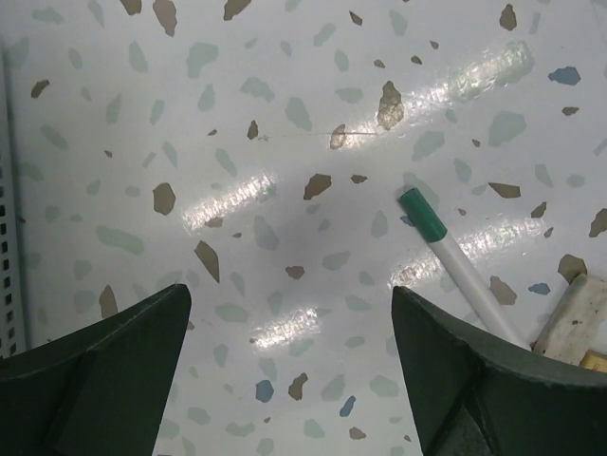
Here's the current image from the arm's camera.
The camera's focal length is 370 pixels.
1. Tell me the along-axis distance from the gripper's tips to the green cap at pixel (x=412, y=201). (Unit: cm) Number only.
6.6
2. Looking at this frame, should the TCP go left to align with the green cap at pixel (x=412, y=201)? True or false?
False
